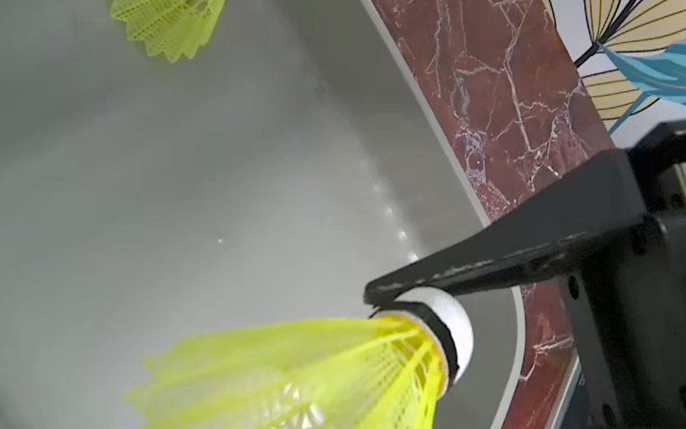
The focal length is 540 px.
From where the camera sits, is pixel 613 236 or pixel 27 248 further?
pixel 27 248

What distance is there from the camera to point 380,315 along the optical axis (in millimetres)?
137

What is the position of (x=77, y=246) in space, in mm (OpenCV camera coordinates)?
(-118, 13, 263)

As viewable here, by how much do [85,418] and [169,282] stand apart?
0.212 ft

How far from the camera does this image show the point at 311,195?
0.34 meters

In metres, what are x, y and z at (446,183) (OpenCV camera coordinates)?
(0.069, -0.019, 0.347)

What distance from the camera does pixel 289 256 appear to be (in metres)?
0.33

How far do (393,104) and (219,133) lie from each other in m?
0.11

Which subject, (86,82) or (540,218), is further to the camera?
(86,82)

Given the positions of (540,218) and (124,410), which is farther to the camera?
(124,410)

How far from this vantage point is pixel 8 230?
24.8cm

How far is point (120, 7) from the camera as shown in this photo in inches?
11.45

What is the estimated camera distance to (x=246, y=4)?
338mm

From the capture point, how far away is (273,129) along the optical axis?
1.099 feet

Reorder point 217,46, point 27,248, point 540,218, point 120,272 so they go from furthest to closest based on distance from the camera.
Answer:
point 217,46
point 120,272
point 27,248
point 540,218

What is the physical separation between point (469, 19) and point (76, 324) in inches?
15.44

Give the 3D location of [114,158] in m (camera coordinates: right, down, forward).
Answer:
(-0.110, -0.027, 0.279)

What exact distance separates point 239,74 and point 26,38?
0.10m

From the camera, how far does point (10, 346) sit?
0.793 ft

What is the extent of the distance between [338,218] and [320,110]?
0.223 feet

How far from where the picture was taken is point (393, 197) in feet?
1.24

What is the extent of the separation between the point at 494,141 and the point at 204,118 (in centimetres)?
27.1

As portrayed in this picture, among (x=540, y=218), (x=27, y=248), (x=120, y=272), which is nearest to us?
(x=540, y=218)
